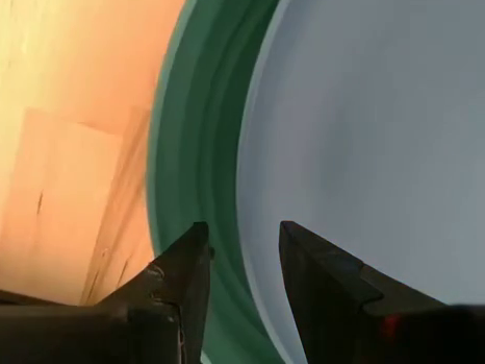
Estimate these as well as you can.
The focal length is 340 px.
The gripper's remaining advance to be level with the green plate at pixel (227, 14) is 4.0 cm.
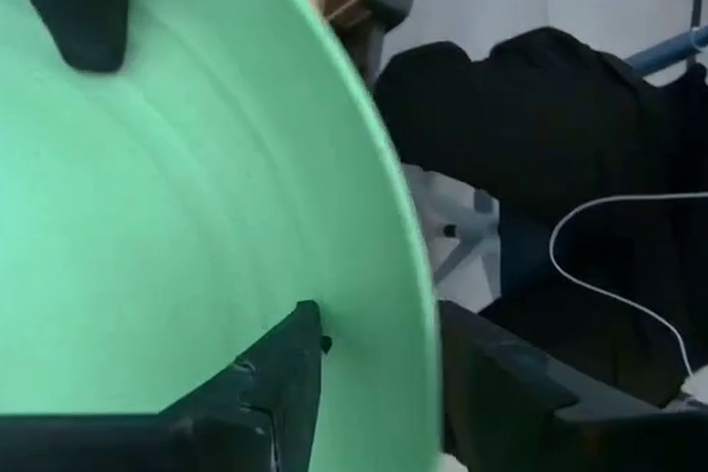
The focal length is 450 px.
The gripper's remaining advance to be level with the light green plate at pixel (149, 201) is 3.0 cm.
